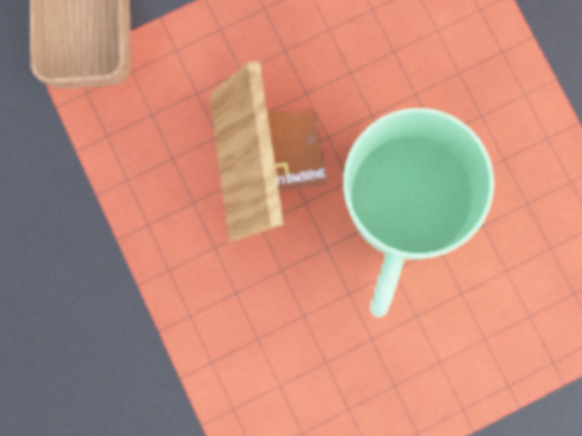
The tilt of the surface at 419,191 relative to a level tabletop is 0 deg.
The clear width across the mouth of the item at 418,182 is 3.1 inches.
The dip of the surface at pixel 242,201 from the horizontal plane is 64 deg.
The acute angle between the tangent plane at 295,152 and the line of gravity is 90 deg.
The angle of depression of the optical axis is 84 deg.
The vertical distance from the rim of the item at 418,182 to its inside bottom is 3.2 inches.
